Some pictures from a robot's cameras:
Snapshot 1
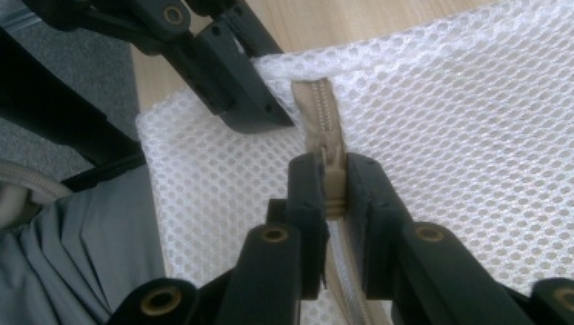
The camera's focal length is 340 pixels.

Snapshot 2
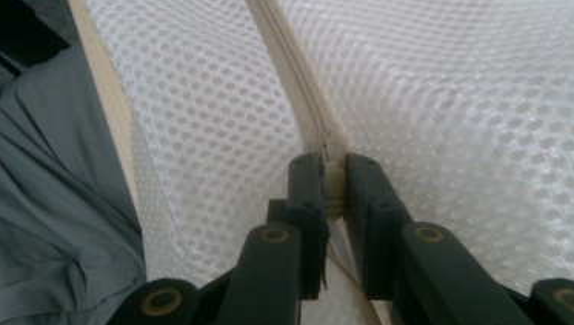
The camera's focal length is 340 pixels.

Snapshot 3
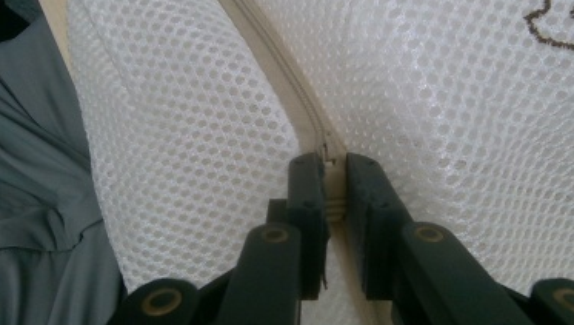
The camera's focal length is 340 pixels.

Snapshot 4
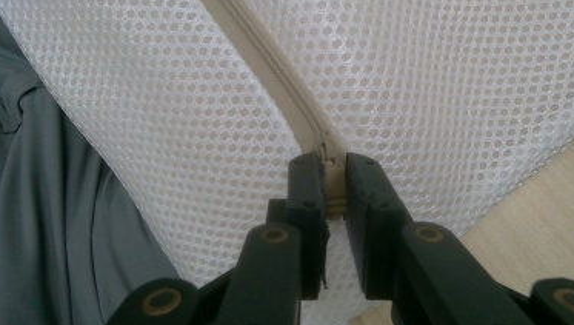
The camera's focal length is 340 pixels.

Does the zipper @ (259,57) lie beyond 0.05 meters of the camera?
yes

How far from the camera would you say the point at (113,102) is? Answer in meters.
about 0.108 meters

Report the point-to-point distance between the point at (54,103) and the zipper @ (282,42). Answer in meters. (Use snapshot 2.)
about 0.187 meters

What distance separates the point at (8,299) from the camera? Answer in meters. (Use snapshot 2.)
about 0.180 meters

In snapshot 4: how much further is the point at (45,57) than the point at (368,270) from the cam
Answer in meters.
about 0.040 meters

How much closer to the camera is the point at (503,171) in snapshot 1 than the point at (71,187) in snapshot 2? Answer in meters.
0.091 meters

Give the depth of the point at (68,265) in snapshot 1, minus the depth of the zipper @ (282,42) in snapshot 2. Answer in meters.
0.107 meters

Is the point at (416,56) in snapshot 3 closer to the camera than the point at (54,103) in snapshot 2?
yes

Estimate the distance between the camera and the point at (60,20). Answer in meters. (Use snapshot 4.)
about 0.109 meters

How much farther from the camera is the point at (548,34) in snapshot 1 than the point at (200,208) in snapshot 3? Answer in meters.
0.031 meters

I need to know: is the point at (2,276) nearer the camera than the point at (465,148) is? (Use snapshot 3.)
no

